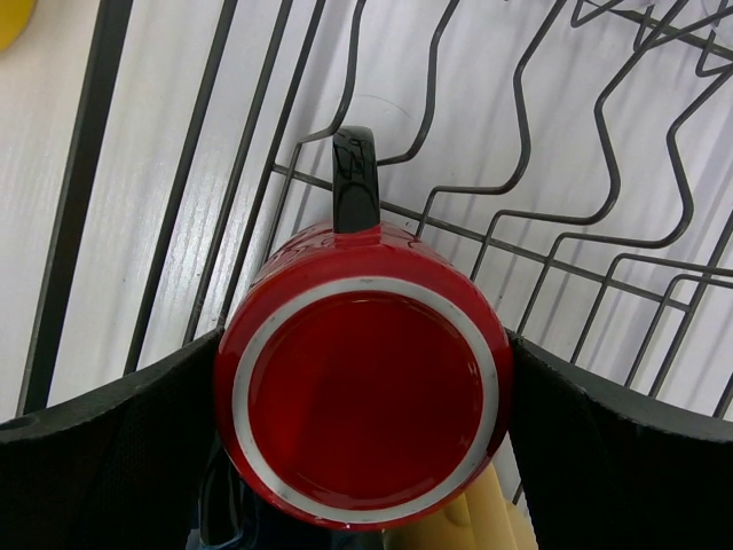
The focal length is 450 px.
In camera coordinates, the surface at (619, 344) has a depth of 23.3 cm.
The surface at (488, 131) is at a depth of 21.1 cm.
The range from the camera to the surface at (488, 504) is 16.3 cm.
